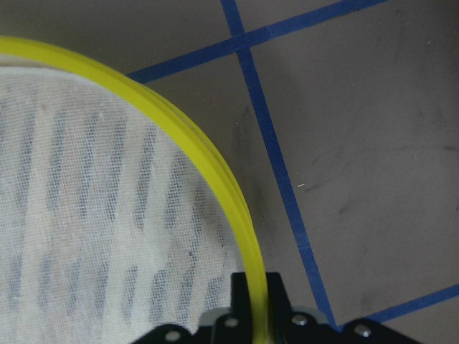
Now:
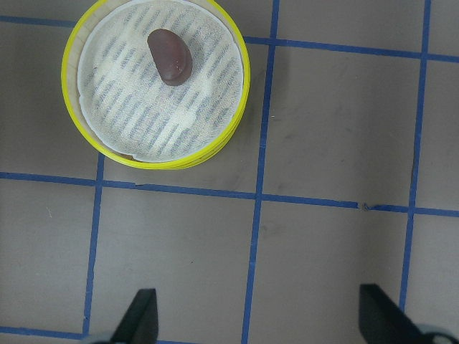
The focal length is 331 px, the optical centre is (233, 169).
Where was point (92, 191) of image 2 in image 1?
out of view
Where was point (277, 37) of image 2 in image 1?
[247, 31]
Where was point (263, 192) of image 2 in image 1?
[338, 322]
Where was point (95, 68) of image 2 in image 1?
out of view
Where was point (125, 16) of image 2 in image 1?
out of view
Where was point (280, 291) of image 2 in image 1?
out of view
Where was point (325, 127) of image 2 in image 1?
[406, 161]
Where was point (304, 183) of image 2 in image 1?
[404, 276]
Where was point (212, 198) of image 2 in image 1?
out of view
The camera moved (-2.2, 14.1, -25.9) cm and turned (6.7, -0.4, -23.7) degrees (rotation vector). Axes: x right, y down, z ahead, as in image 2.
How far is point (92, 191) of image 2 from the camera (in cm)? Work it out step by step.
Same point in image 1: out of view, so can't triangulate
Estimated depth ≈ 50.3 cm
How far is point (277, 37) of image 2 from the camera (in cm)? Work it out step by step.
Same point in image 1: (247, 31)
Lens distortion: small
With the camera's turn undone = (247, 31) rotated by (-6.7, 0.4, 23.7) degrees = (293, 90)
Disparity in y = 90 − 37 = 53 px
Pixels from centre = 90 − 169 = -79 px
Depth = (focal length × move down − pixels from centre × move ahead) ÷ disparity = (331 × 14.1 − (-79) × (-25.9)) ÷ 53 = (4667.1 − 2046.1) ÷ 53 = 2621 ÷ 53 = 49.5 cm
